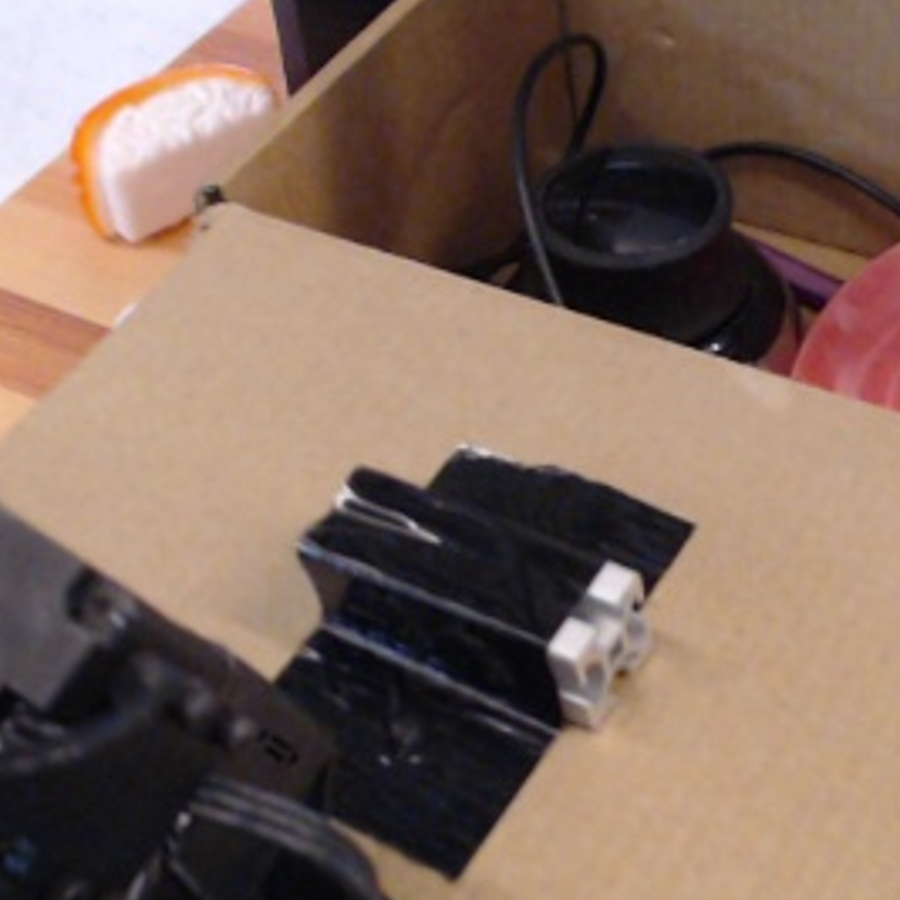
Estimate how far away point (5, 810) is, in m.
0.206
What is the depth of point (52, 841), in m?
0.217
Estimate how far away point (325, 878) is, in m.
0.291
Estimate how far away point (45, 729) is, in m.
0.219
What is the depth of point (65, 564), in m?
0.224
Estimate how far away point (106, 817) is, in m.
0.223
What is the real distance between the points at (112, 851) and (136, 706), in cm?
1.7
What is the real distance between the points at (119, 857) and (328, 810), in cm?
6.4
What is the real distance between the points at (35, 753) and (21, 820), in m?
0.007
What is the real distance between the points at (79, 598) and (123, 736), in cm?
1.6
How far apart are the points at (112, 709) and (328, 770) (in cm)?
7.0
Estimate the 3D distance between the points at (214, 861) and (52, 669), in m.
0.060
